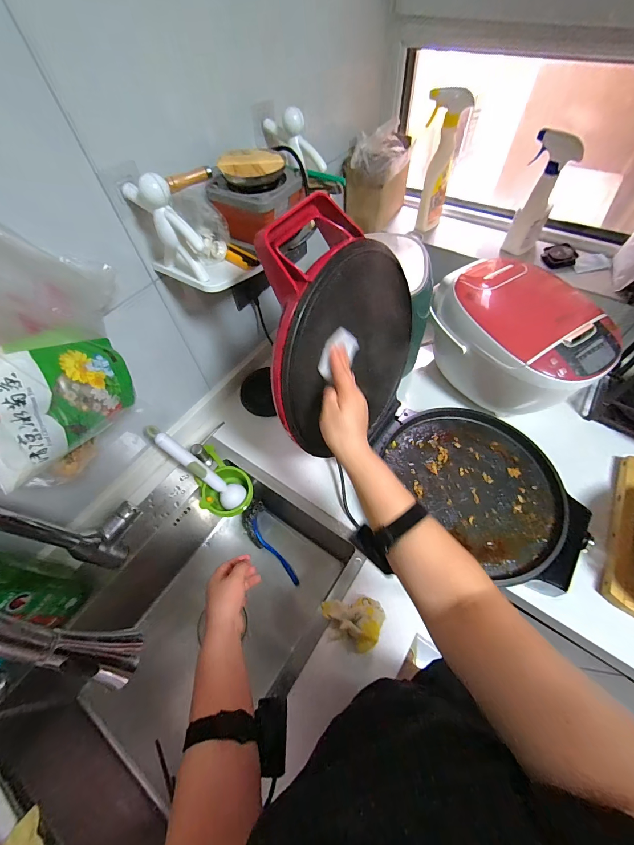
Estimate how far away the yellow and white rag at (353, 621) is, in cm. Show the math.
Edges: (322, 616), (385, 616)
Real span across the view: about 10.3 cm
Span in the image = 385 - 322 = 63 px
Focal length: about 320 px
Distance = focal length * real span / span in the image = 320 * 10.3 / 63 = 52.3 cm
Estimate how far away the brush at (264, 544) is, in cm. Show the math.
Edges: (253, 502), (295, 586)
Real span across the view: about 23.3 cm
Span in the image = sqrt((295 - 253)^2 + (586 - 502)^2) = 94 px
Distance = focal length * real span / span in the image = 320 * 23.3 / 94 = 79.3 cm
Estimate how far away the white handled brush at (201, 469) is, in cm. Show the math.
Edges: (154, 427), (245, 510)
Real span across the view: about 25.6 cm
Span in the image = sqrt((245 - 154)^2 + (510 - 427)^2) = 123 px
Distance = focal length * real span / span in the image = 320 * 25.6 / 123 = 66.6 cm
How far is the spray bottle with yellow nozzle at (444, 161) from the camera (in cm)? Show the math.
Edges: (448, 87), (431, 232)
Real span across the view: about 34.4 cm
Span in the image = sqrt((448 - 431)^2 + (232 - 87)^2) = 146 px
Distance = focal length * real span / span in the image = 320 * 34.4 / 146 = 75.4 cm
